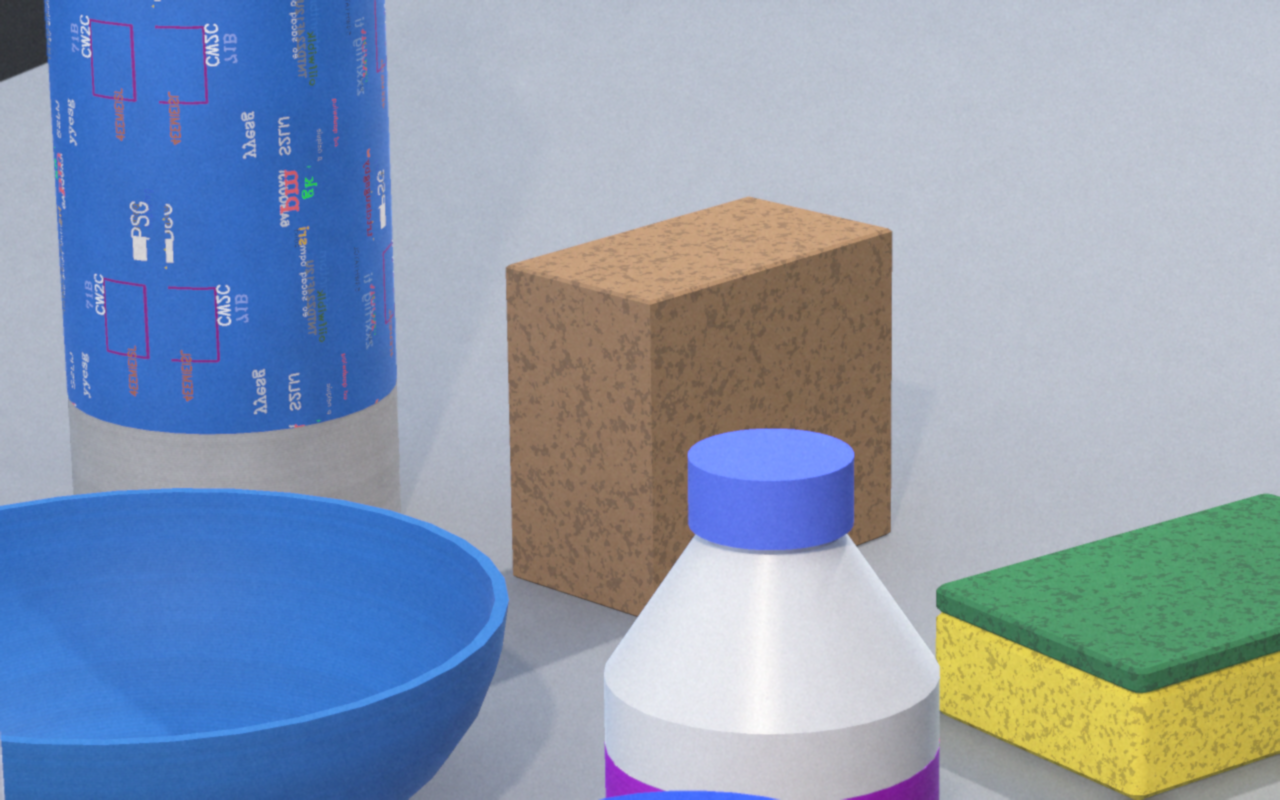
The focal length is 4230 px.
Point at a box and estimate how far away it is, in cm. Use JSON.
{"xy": [685, 374], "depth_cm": 105.9}
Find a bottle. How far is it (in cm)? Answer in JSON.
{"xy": [772, 644], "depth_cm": 75.1}
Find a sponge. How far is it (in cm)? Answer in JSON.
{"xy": [1127, 650], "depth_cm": 95.8}
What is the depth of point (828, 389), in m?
1.101
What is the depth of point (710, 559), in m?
0.760
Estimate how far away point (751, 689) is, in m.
0.749
